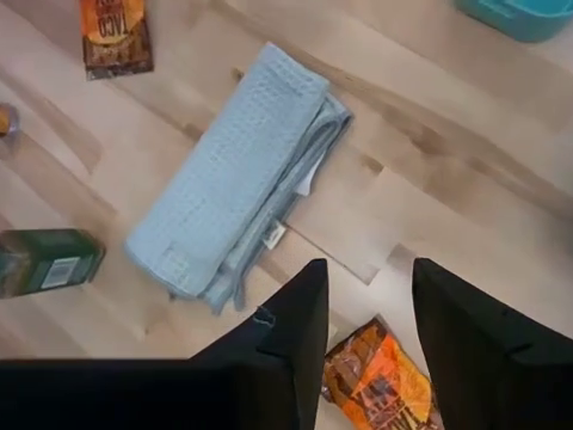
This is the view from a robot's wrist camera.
Query: If someone accidentally deleted half the image and the orange-red packet at (114, 25) survived, which half went, left or right?
Result: right
Query: If the arm reached for the image centre instead of the orange-red packet at (114, 25), which way would it need to shift to reach the orange-red packet at (114, 25), right or left?
Result: left
